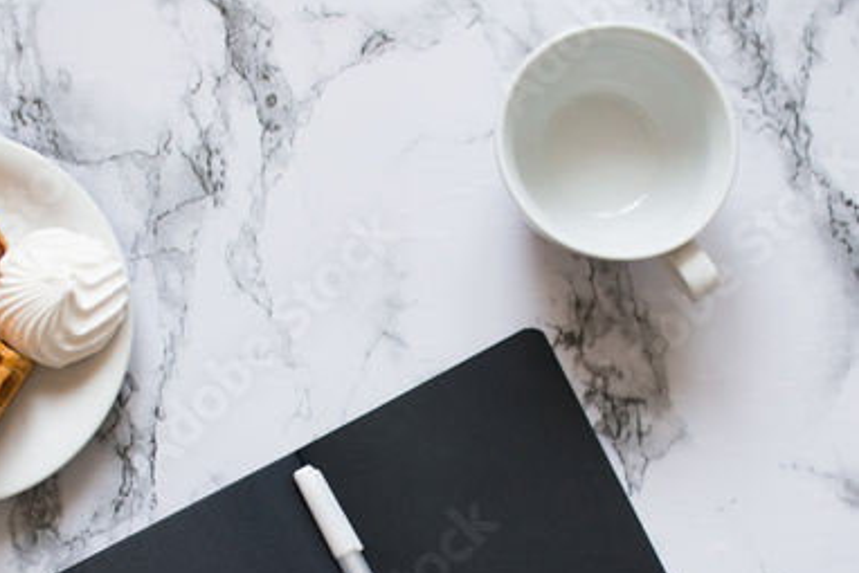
If you stretched a string from the white ceramic cup at 619,147 straight to the white ceramic plate at 14,212, how long would it be? A rough figure will do. -> 23 centimetres
Could you tell me whether the white ceramic cup would fit into a gap 20 centimetres wide? Answer yes or no. -> Yes
If I'm looking through this camera, how far away is the white ceramic cup? A rough figure will do. -> 67 centimetres
What's the z-distance of the white ceramic plate from the camera? A rough figure will do. -> 67 centimetres
